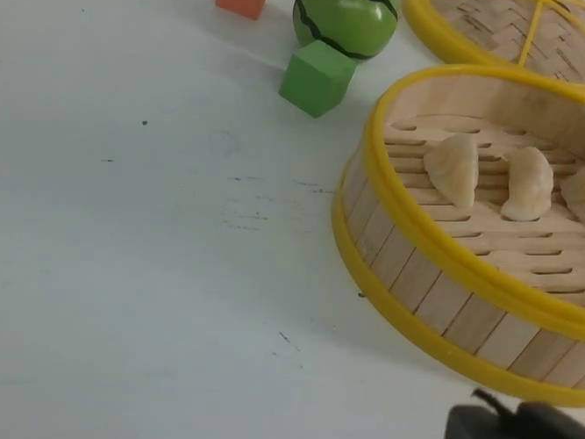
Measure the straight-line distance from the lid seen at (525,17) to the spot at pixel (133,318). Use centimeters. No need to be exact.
Best guess: 49 cm.
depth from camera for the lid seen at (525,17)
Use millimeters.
Roughly 725 mm from the viewpoint.
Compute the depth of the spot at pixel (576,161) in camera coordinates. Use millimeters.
Maybe 573 mm.
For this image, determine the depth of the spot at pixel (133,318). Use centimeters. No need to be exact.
Close to 40 cm.
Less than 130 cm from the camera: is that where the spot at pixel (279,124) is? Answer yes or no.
Yes
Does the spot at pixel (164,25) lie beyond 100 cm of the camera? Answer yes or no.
No
